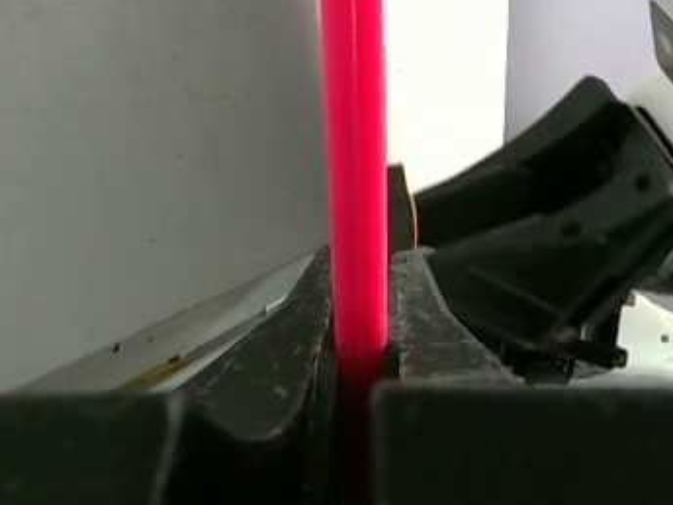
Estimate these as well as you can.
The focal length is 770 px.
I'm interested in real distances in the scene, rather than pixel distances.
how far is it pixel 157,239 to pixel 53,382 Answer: Approximately 68 mm
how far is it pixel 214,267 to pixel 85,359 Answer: Approximately 81 mm
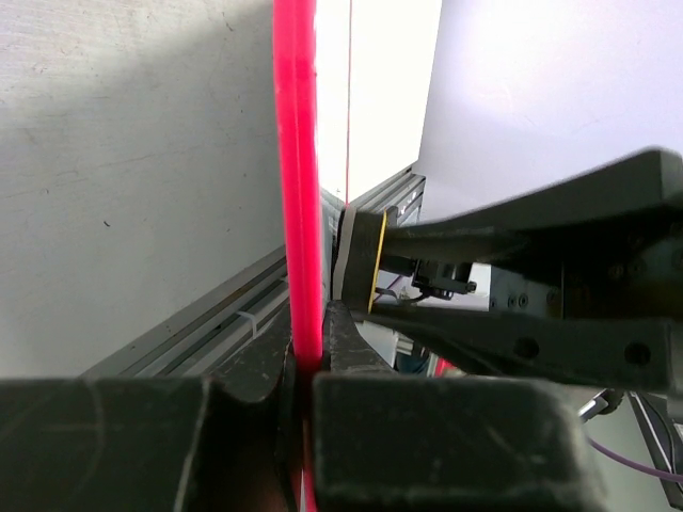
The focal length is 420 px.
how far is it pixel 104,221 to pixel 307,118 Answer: Approximately 155 mm
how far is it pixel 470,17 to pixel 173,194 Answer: Approximately 671 mm
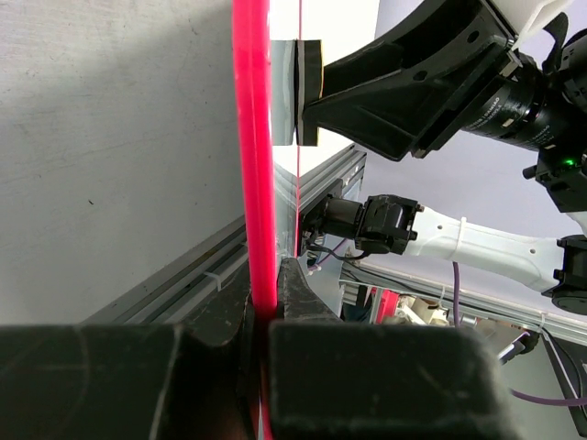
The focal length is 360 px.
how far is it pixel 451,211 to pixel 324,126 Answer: Approximately 648 mm
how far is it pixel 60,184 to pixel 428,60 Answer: Approximately 219 mm
